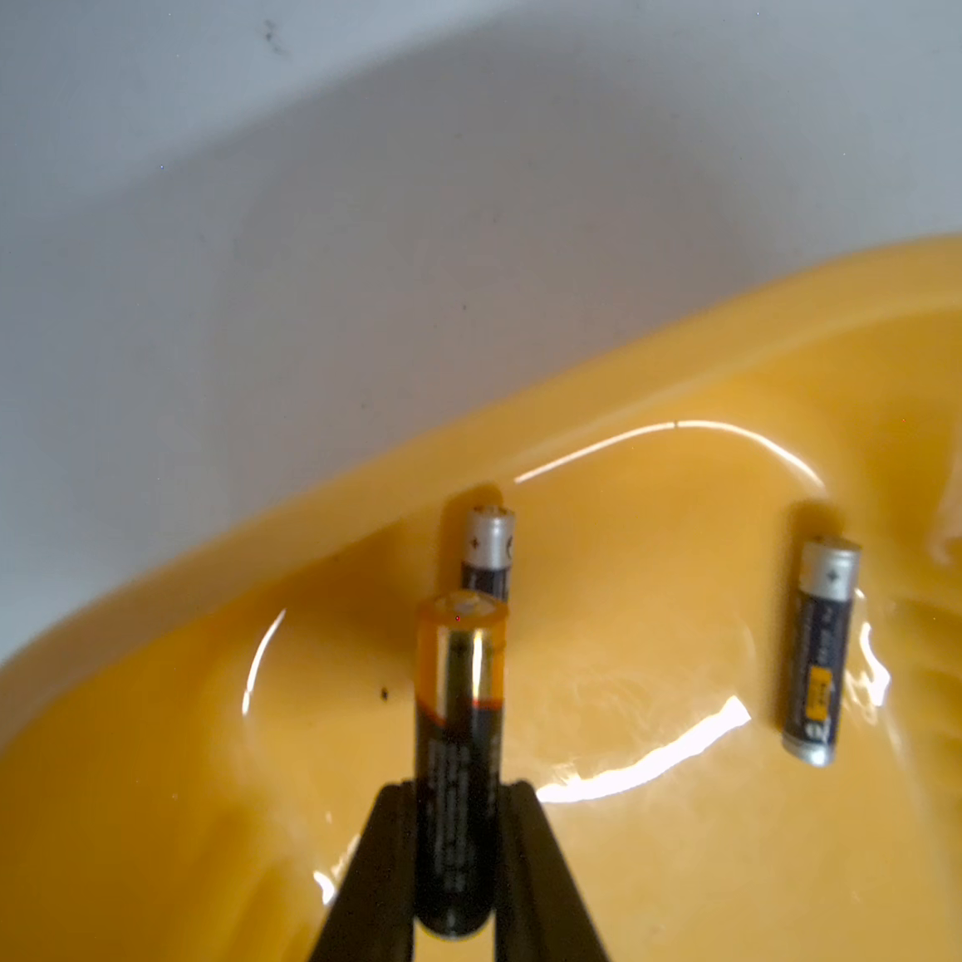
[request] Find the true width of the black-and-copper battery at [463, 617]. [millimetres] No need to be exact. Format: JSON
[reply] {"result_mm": 12}
